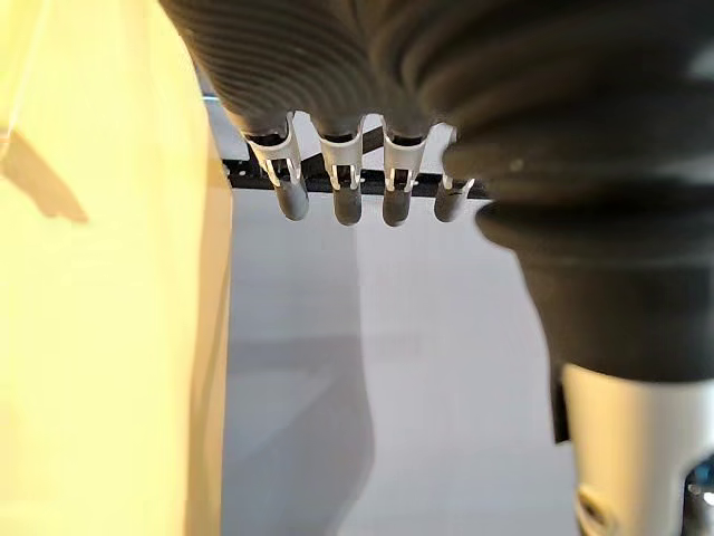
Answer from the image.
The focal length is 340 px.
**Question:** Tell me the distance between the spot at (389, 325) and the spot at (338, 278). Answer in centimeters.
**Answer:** 16.7 cm

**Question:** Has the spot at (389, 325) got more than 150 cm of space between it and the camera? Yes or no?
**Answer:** No

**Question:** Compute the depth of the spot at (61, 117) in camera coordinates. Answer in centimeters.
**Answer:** 15.8 cm

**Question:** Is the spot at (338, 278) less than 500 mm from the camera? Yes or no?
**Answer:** No

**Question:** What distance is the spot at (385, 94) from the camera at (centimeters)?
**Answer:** 7.7 cm

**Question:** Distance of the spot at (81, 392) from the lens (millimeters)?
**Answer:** 169 mm

